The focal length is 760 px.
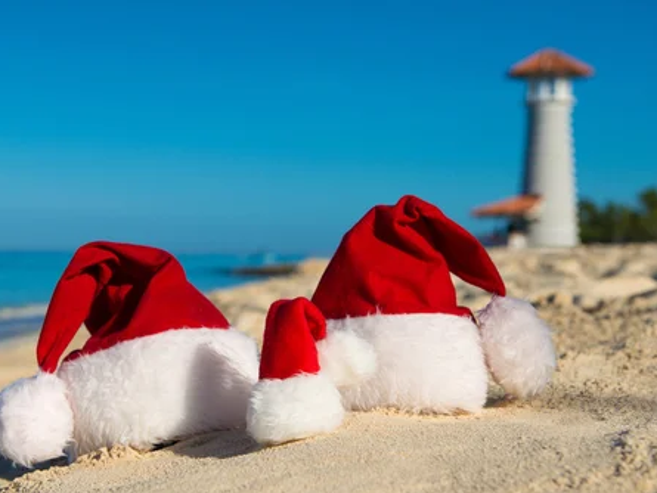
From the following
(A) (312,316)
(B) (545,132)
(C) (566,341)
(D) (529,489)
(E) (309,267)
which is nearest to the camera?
(D) (529,489)

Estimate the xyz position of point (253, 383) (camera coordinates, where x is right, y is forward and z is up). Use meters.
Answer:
(-0.24, 2.45, -0.44)

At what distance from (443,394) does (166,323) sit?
3.01ft

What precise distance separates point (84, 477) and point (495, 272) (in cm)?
148

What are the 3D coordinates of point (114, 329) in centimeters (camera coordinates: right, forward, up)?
(-72, 255, -28)

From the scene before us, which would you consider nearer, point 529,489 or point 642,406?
point 529,489

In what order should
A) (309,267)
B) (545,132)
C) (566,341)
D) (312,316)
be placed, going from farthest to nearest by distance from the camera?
(545,132) → (309,267) → (566,341) → (312,316)

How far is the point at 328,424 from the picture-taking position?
81.9 inches

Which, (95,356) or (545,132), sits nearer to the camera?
(95,356)

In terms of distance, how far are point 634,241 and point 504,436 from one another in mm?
27220

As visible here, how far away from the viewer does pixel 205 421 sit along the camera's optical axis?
2430 mm

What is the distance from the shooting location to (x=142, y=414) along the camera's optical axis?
2.34m

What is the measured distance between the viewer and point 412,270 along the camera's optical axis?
2546 mm

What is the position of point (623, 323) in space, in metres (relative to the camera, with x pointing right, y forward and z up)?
(1.57, 4.16, -0.41)

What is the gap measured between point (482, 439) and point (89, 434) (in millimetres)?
1222

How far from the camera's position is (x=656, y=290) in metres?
6.08

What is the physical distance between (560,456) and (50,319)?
5.29 ft

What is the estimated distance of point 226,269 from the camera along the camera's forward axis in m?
38.6

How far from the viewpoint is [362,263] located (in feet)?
8.35

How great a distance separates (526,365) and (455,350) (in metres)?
0.29

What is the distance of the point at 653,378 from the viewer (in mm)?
2904

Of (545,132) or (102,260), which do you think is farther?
(545,132)

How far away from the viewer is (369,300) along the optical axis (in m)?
2.50
